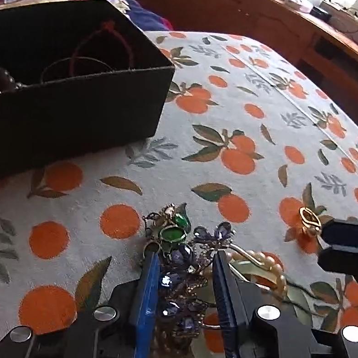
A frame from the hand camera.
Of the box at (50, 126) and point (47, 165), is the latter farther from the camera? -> yes
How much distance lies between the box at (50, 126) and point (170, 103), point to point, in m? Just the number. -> 0.112
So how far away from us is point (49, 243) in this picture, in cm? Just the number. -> 12.4
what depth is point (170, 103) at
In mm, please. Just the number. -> 219
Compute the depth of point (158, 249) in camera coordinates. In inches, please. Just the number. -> 5.3
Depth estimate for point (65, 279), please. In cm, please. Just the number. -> 11.6
